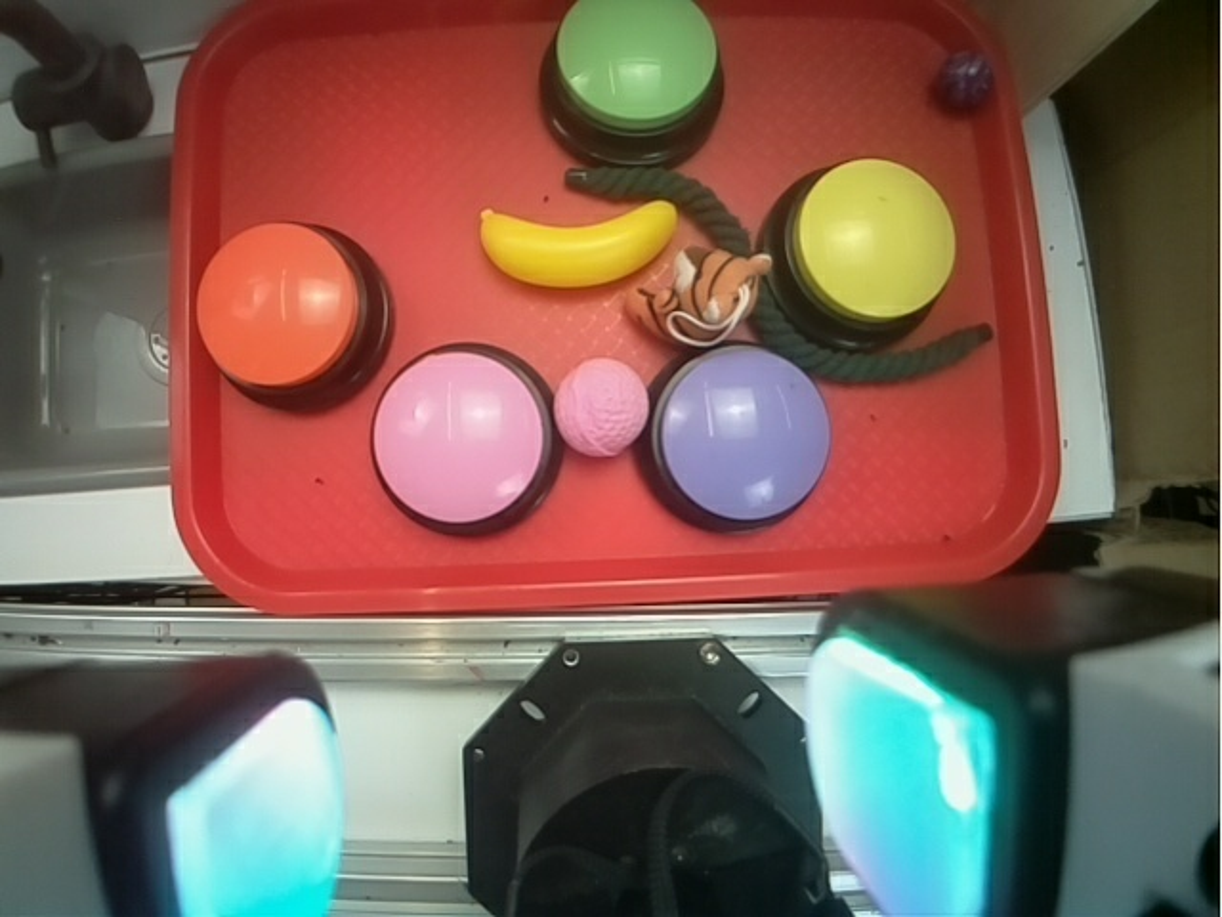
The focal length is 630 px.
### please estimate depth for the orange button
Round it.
26 centimeters.

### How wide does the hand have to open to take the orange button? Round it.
7 centimeters.

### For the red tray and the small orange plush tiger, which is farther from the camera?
The red tray.

